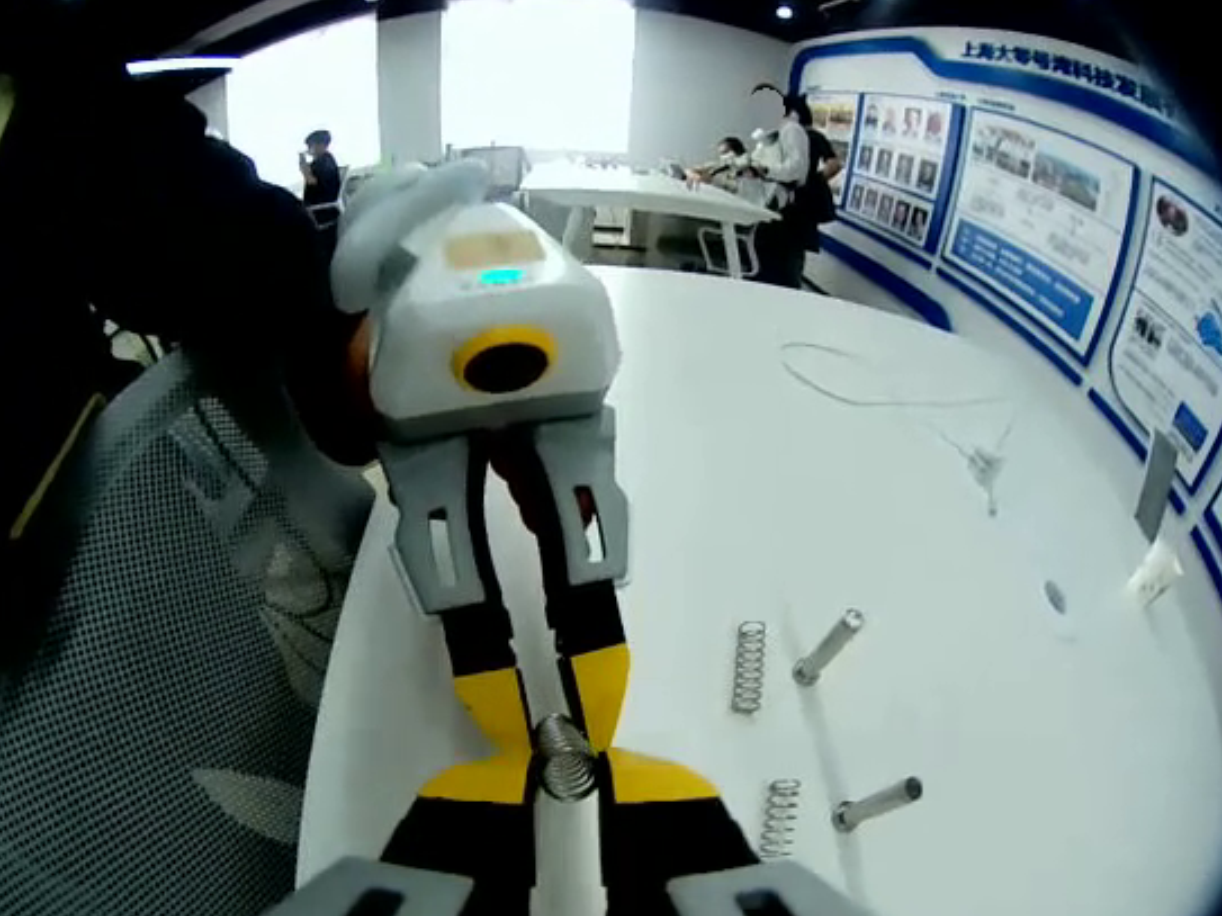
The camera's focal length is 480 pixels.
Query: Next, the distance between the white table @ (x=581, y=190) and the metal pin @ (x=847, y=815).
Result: 216.3 cm
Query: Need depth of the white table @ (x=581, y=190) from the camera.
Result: 164.4 cm
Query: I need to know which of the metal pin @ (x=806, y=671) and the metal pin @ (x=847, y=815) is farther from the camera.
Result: the metal pin @ (x=806, y=671)
